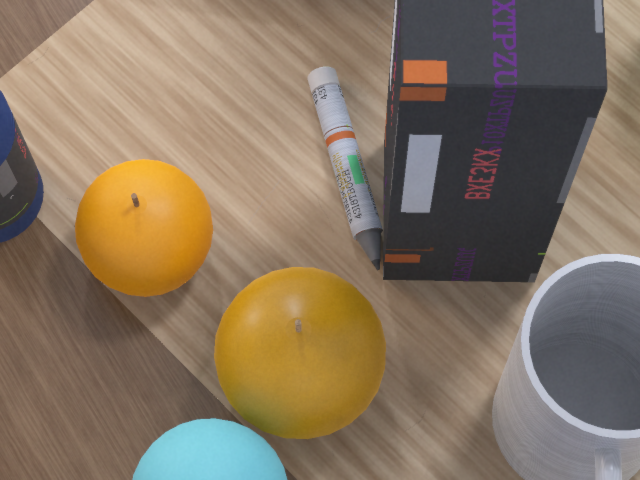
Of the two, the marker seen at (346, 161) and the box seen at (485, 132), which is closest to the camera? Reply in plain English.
Should be the box.
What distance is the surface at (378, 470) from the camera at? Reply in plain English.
Estimated at 68.3 cm.
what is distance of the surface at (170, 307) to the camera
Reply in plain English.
That's 71.0 cm.
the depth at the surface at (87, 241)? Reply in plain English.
Depth: 67.4 cm.
